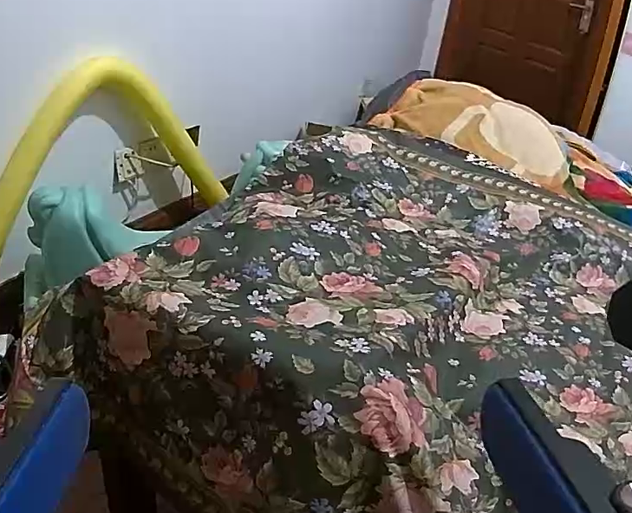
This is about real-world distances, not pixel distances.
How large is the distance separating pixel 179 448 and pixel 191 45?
43.23 inches

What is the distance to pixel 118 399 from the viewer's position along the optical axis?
465 millimetres

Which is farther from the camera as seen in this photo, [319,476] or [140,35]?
[140,35]

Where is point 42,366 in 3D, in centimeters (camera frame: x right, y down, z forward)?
(-24.7, 10.2, 43.1)

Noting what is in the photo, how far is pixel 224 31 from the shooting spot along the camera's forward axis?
1.34 metres

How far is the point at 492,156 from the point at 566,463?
0.81 meters

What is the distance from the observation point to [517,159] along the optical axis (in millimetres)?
846

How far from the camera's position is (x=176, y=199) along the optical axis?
144.3 centimetres

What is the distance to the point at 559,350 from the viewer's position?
19.96 inches

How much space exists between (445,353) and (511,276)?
204 mm

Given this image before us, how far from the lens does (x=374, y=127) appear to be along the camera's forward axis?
2.908ft

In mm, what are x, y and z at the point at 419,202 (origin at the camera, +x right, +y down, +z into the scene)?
(147, -76, 745)

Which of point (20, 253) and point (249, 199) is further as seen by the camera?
point (20, 253)

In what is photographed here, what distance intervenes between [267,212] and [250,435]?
0.837 feet

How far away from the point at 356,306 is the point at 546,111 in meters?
2.72

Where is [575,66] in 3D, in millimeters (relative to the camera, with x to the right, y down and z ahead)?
(1437, -1027, 2544)

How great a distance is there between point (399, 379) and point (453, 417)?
0.205 feet

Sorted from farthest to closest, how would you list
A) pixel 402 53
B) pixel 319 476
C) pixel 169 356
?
pixel 402 53, pixel 169 356, pixel 319 476

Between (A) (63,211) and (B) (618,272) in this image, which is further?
(A) (63,211)

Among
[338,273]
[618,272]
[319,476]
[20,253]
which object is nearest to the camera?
[319,476]

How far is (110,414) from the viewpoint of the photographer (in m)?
0.48

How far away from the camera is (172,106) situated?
1286 millimetres

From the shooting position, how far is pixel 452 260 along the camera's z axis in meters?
0.60
